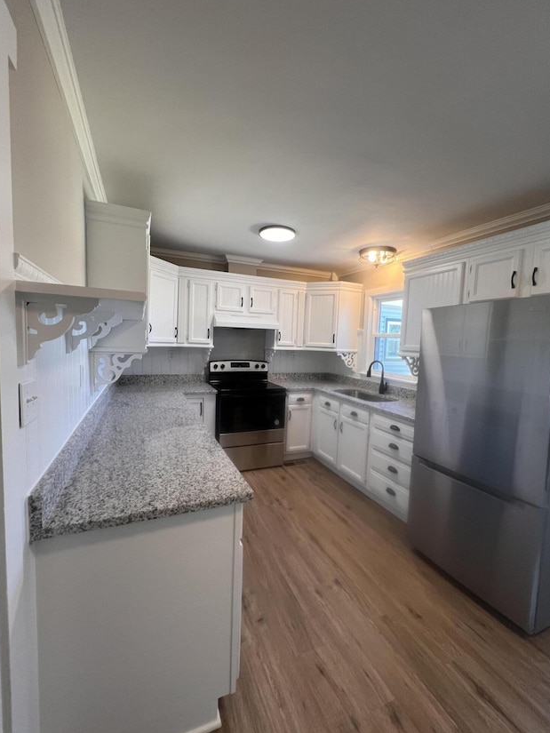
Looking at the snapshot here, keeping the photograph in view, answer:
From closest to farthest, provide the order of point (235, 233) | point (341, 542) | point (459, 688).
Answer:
point (459, 688)
point (341, 542)
point (235, 233)

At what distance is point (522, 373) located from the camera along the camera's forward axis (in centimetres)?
154

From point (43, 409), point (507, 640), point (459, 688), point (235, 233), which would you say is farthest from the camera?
point (235, 233)

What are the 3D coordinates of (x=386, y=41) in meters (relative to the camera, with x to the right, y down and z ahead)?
(0.35, -1.02, 0.95)

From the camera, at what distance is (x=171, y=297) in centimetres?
303

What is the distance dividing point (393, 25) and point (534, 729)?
8.23ft

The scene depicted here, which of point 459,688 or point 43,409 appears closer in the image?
point 43,409

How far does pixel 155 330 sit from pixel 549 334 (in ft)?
9.27

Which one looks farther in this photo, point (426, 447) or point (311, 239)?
point (311, 239)

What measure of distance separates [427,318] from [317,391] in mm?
1740

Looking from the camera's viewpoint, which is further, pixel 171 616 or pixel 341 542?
pixel 341 542

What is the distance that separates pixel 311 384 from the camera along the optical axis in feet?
12.6

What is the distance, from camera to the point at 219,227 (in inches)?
101

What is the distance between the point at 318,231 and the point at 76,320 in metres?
2.18

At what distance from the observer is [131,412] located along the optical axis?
2.10 m

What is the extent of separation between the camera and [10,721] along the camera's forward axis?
2.21 feet

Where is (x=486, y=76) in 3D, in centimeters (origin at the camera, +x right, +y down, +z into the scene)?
(73, -100, 106)

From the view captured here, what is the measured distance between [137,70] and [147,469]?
4.93 feet

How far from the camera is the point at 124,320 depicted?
1625mm

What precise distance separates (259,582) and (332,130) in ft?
7.96

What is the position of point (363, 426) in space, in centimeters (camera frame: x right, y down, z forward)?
(85, 58, 290)

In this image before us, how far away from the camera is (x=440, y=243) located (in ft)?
8.85

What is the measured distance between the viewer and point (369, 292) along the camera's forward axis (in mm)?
3625
